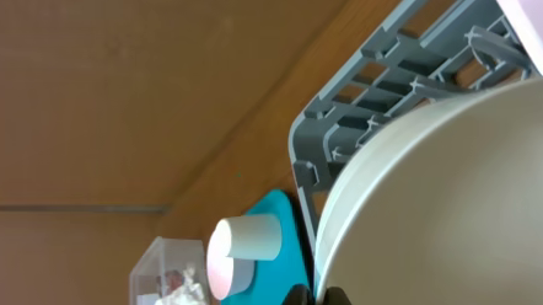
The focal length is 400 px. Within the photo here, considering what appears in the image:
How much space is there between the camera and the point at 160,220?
1.21 metres

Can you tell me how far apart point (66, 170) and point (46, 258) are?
0.32 metres

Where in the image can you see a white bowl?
(516, 224)

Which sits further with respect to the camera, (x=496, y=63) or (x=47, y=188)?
(x=47, y=188)

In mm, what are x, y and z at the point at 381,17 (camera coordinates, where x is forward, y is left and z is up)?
(466, -132, 160)

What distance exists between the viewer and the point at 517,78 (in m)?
0.30

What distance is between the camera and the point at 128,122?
2.384 feet

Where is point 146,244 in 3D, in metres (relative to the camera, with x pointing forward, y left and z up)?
(1.185, 0.354, -0.264)

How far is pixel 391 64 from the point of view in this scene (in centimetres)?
34.4

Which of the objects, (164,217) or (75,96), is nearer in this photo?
(75,96)

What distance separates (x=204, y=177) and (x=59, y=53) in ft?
1.43

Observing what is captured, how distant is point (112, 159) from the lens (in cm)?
83.9

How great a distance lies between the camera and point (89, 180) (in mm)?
914

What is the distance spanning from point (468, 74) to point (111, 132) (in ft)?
2.00

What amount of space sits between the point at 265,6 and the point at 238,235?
31.8cm

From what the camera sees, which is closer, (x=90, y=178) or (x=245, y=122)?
(x=245, y=122)

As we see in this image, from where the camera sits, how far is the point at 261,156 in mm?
699

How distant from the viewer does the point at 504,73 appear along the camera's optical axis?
30.8 cm
